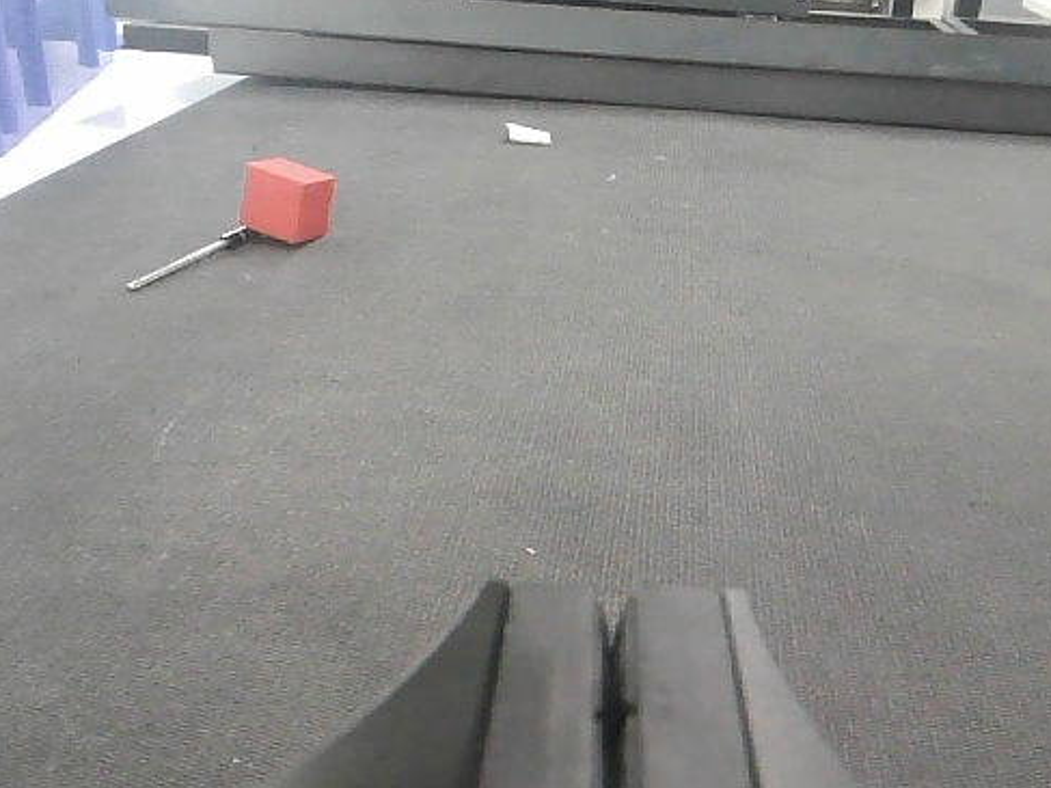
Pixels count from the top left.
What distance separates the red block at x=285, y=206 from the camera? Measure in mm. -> approximately 597mm
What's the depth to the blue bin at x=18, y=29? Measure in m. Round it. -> approximately 0.85m
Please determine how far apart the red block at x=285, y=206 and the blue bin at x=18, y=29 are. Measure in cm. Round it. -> approximately 42cm
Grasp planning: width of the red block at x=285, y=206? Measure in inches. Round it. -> approximately 2in
